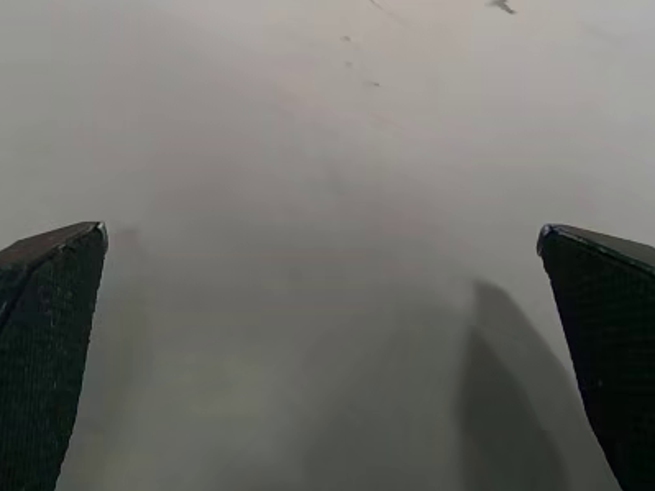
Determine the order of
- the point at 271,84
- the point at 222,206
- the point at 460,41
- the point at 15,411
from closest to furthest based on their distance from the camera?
1. the point at 15,411
2. the point at 222,206
3. the point at 271,84
4. the point at 460,41

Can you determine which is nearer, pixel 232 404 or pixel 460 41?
pixel 232 404

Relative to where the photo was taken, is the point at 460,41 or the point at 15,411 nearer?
the point at 15,411

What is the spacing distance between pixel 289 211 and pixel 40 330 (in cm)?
5.1

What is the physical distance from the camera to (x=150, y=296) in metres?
0.098

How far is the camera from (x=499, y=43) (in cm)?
16.4

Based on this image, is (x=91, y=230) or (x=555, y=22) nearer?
(x=91, y=230)

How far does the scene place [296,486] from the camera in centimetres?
8.4

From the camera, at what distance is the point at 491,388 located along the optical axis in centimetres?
9.7

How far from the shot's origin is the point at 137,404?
3.41 inches

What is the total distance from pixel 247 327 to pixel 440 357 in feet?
0.095

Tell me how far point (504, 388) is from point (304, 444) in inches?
1.21

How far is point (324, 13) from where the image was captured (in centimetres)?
16.1

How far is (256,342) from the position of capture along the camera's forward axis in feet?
0.315

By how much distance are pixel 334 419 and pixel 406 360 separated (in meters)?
0.015

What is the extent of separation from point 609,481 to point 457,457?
0.78 inches

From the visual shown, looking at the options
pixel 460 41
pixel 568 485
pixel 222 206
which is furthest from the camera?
pixel 460 41

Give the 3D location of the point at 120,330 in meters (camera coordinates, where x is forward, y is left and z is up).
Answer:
(0.094, 0.030, -0.013)

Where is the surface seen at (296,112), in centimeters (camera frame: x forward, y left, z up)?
(13.2, 0.6, 2.8)

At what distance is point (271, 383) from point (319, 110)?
0.209 ft

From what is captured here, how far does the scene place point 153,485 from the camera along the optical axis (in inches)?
3.16

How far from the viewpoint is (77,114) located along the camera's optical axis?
0.399 ft

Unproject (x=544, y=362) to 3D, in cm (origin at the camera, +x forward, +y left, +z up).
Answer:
(10.1, -3.2, -1.7)
